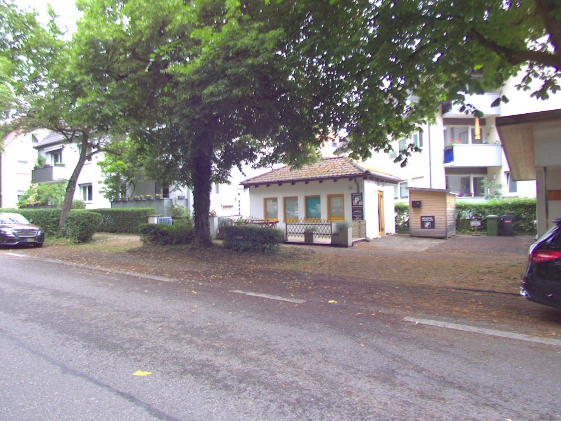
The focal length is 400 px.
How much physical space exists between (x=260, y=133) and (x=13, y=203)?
113 ft

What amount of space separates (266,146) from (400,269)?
8752 millimetres

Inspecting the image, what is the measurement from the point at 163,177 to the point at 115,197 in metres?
11.4

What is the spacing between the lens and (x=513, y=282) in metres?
7.93

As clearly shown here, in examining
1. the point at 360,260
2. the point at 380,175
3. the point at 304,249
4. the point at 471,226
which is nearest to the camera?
the point at 360,260

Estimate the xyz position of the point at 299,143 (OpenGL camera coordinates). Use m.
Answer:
(0.59, 2.12, -13.16)

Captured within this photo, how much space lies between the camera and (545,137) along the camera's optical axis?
12.3m

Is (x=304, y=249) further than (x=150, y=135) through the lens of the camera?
Yes

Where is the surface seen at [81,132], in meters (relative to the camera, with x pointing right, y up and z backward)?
(-8.68, 3.29, -16.59)

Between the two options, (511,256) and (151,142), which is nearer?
(511,256)

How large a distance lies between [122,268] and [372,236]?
37.3ft

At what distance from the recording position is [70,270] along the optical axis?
9.62 m

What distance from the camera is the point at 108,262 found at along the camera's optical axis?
37.1 feet

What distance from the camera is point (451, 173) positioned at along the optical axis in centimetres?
2340

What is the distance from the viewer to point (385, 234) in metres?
19.8

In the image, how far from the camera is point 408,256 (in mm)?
12404

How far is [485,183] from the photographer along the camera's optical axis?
24.1 metres

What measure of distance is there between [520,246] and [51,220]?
1869 centimetres

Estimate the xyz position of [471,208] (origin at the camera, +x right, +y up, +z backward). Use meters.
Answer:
(9.00, 0.10, -20.14)

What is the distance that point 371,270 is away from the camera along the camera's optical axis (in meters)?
9.86

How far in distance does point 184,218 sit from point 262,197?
17.1ft

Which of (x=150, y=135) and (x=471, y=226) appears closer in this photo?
(x=150, y=135)

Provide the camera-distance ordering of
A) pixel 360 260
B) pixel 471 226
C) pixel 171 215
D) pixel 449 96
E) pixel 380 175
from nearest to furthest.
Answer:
pixel 449 96 → pixel 360 260 → pixel 380 175 → pixel 471 226 → pixel 171 215
